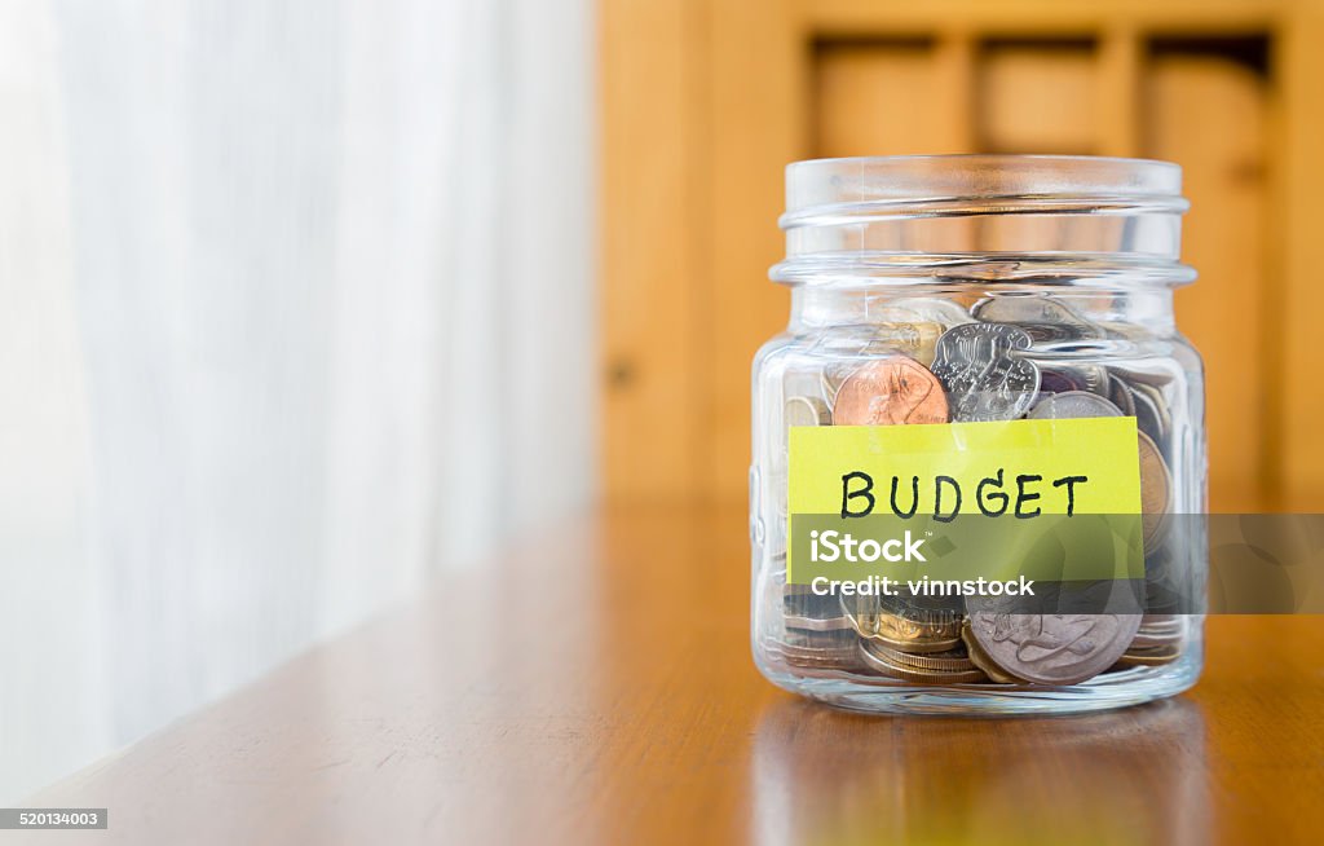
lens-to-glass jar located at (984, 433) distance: 0.358 m.
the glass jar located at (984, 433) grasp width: 0.075 m.
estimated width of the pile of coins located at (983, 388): 0.065 m.
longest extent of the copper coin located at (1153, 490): 0.019 m.
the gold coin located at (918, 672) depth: 0.362 m.
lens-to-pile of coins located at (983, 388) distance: 0.357 m.
